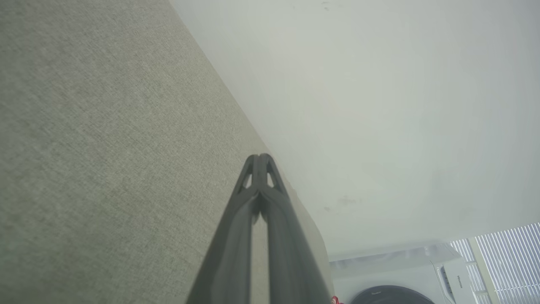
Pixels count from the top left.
Along the viewing direction, how far away is pixel 491,113? [millimetres]
608 mm

Along the viewing direction, how far away is pixel 431,18? [millimetres]
485 mm

Along the viewing direction, how far away is pixel 270,18? [millimetres]
509 mm

Along the viewing direction, how far away is pixel 54,238? [millimetres]
112 mm

Along the viewing direction, how far away is pixel 427,213? [millimetres]
893 mm

Along the viewing direction, how far away is pixel 213,84? [millimetres]
343 mm

If you stretched a string from pixel 431,18 straight to pixel 115,107, how long would it be? [millimetres]
669 mm

Pixel 115,107 — depth? [millimetres]
170 mm

